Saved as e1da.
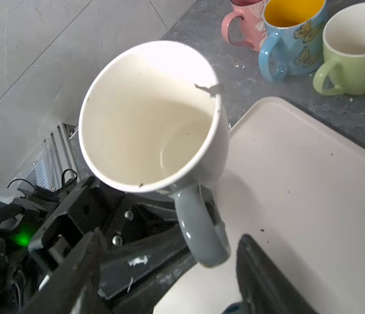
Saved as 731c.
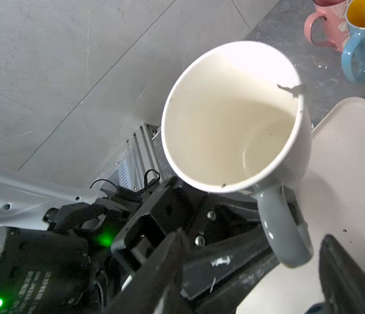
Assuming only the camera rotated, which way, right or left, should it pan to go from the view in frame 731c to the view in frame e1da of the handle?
right
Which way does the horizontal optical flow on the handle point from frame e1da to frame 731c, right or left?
right
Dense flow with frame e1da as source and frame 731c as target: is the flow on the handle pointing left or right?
right
